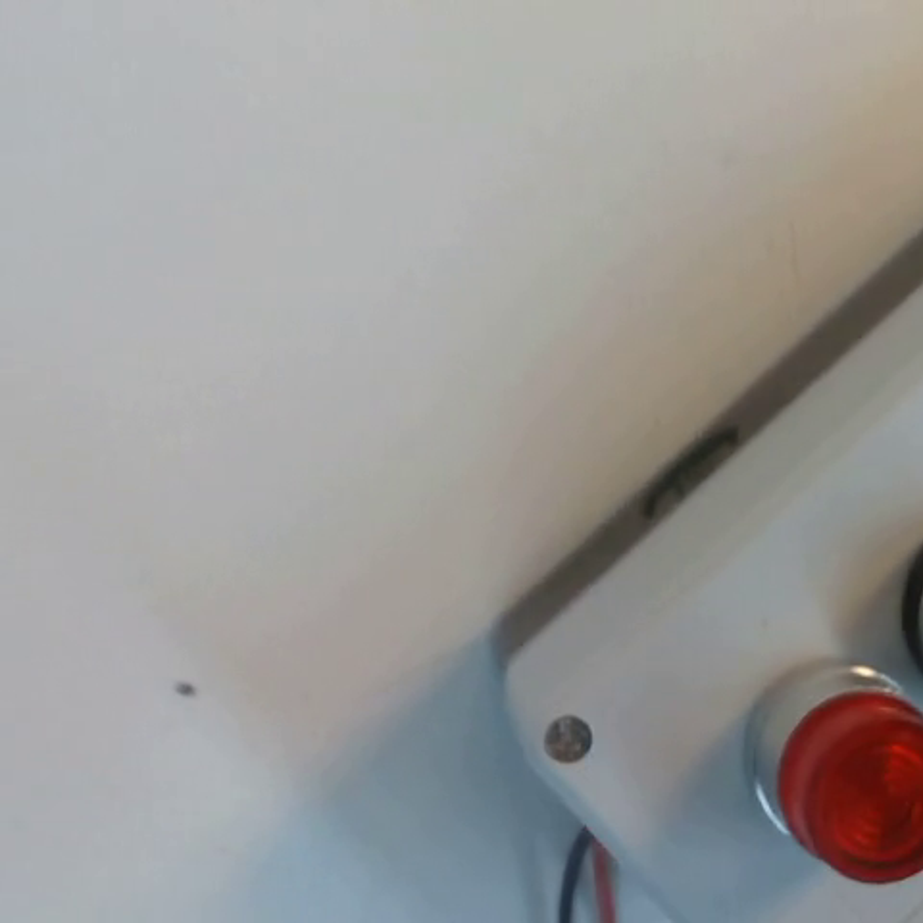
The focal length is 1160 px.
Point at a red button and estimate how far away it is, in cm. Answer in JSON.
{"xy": [860, 797], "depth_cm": 16.5}
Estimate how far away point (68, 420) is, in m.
0.223
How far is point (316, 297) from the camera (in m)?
0.227
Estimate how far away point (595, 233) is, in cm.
23.6
